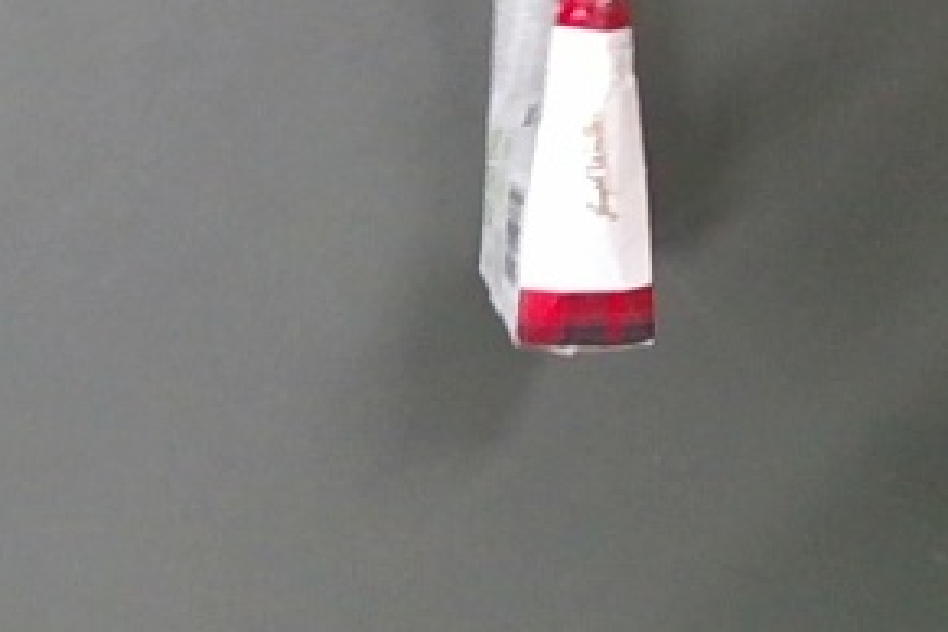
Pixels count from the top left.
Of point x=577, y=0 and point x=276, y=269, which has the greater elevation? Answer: Point x=577, y=0
